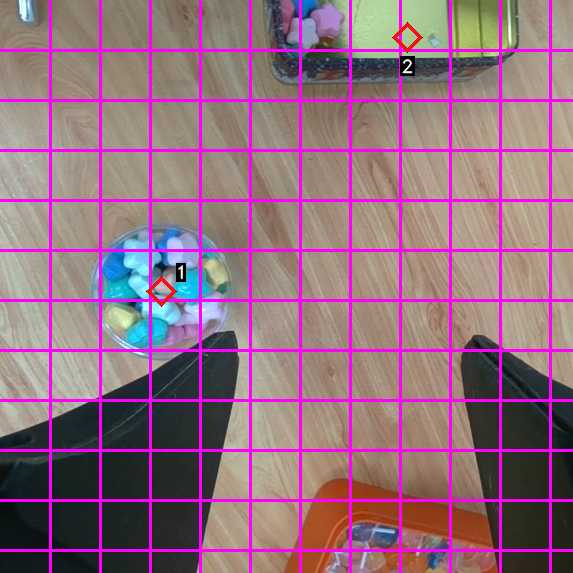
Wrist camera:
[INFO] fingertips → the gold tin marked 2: 13 in
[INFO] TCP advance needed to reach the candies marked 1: 5 in
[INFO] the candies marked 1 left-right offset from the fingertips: 5 in left
